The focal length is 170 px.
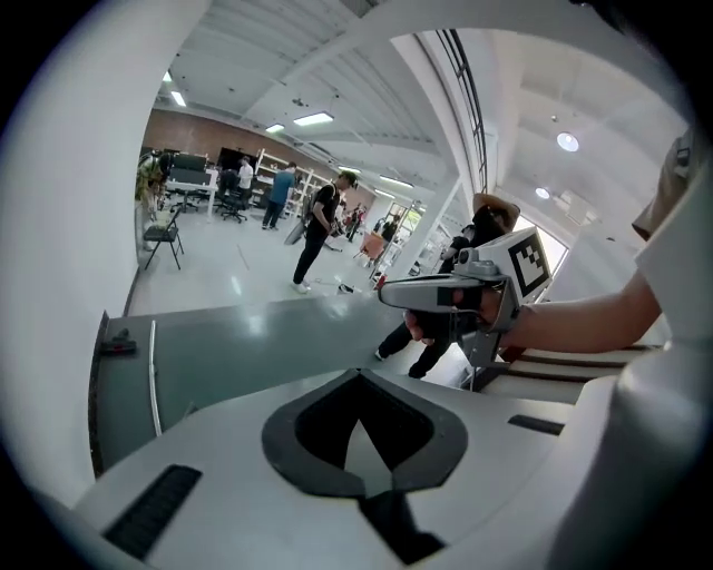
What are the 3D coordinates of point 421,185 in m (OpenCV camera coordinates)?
(1.778, -2.739, 3.984)

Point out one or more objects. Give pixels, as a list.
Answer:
- thin tube (153, 390)

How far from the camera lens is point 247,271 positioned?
2.200m

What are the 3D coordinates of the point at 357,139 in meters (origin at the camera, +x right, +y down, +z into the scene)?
(0.028, -3.387, 3.153)

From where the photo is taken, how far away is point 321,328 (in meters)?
1.515

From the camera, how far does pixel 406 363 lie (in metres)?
1.606

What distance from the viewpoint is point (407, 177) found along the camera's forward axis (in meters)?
4.156

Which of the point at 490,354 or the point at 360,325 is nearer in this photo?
the point at 490,354

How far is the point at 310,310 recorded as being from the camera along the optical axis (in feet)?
5.461

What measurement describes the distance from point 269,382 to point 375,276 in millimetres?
3277

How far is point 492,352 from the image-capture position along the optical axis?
0.162 meters

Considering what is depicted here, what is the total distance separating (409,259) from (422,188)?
2.570 m

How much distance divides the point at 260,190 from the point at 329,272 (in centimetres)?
407.0

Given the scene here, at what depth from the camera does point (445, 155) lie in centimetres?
188.9

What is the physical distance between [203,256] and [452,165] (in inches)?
155.71

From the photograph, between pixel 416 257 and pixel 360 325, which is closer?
pixel 360 325

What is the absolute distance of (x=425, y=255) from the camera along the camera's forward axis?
3.950 metres
